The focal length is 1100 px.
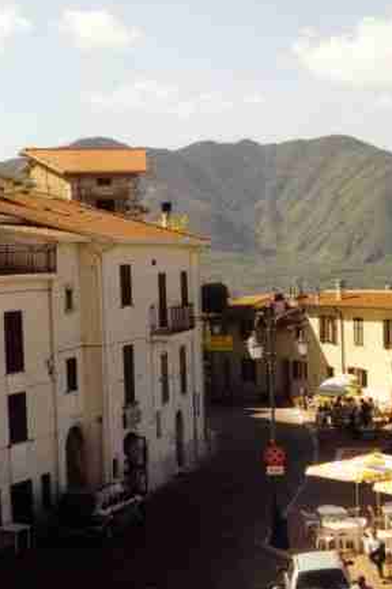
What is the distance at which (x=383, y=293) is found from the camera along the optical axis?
60528 millimetres

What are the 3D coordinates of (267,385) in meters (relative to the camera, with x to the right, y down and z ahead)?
(4.23, 5.40, 65.25)

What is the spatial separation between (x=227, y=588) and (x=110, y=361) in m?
13.4

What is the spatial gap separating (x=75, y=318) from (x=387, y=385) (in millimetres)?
23543

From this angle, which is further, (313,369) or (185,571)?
(313,369)

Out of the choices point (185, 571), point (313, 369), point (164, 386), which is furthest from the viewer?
point (313, 369)

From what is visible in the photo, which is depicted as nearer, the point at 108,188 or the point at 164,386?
the point at 164,386

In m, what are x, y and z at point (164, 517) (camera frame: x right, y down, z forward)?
(-1.07, 7.45, 36.85)

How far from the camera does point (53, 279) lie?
3572 centimetres

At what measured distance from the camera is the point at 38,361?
34922 millimetres

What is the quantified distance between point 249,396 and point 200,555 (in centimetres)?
3633

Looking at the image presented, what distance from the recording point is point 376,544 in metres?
27.6

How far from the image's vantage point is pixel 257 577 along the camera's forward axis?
28288mm

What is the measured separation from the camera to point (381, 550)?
27.6 metres

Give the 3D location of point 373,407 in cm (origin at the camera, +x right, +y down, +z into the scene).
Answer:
(896, 570, 5551)

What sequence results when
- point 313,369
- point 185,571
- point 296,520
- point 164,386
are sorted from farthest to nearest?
point 313,369
point 164,386
point 296,520
point 185,571

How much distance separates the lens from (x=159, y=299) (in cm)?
4433

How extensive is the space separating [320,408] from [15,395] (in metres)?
24.7

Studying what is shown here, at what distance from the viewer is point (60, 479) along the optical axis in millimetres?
35659

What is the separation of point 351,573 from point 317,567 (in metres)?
4.23

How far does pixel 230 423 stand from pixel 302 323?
8.48 m

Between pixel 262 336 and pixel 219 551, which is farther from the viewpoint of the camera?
pixel 262 336

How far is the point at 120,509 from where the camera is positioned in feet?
115
